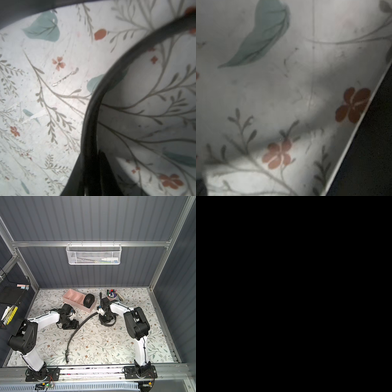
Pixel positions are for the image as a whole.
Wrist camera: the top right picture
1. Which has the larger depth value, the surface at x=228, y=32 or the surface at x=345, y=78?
the surface at x=345, y=78
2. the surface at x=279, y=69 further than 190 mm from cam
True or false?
false
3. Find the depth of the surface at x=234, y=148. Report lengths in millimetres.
100 mm
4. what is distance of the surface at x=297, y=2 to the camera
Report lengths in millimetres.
82 mm
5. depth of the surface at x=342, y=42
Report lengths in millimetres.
93 mm
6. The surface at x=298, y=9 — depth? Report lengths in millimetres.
83 mm
